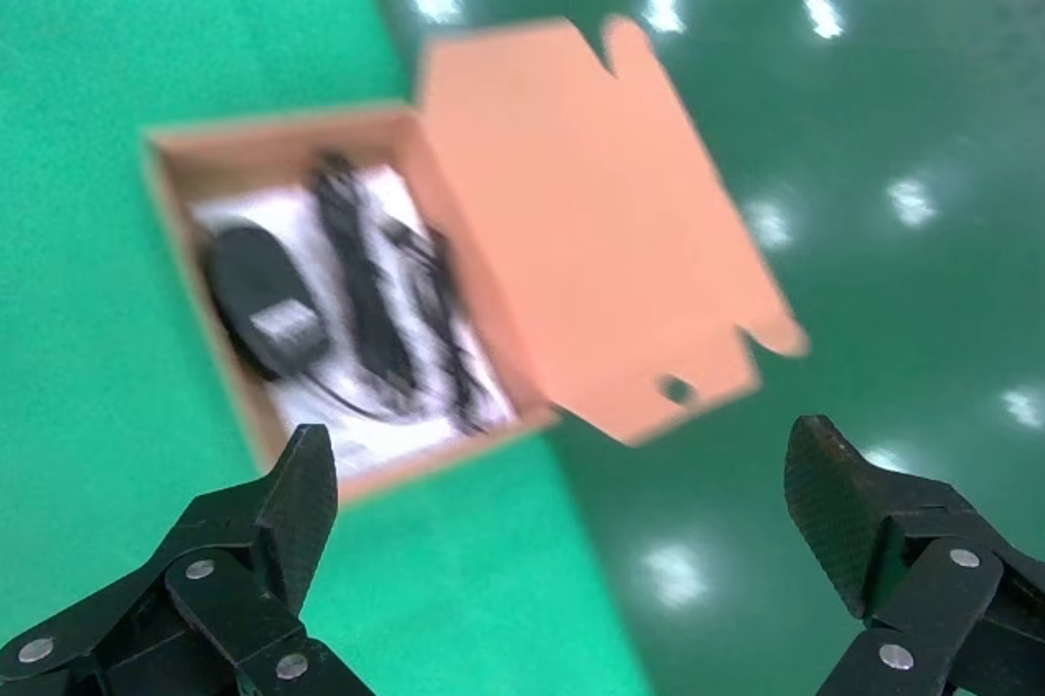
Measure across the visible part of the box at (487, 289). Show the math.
Actual size ~ 27.3 cm
Edges: (420, 76), (532, 429)
Size in the image = sqrt((532 - 420)**2 + (429 - 76)**2) = 370 px
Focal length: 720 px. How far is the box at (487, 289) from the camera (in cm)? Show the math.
Distance = focal length * actual size / size in the image = 720 * 27.3 / 370 = 53.1 cm
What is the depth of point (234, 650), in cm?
8.5
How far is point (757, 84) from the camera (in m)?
0.715
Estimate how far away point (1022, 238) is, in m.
0.726
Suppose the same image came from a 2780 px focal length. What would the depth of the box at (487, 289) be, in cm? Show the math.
Distance = focal length * actual size / size in the image = 2780 * 27.3 / 370 = 205.1 cm
